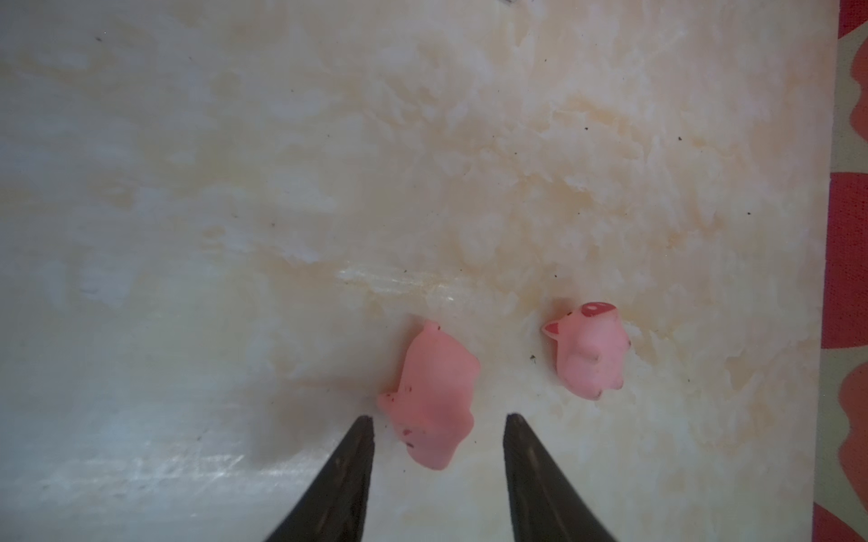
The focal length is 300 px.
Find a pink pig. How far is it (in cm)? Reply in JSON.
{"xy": [426, 409], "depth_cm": 11.7}
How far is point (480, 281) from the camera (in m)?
0.15
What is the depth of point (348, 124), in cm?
12.7
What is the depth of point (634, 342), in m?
0.19
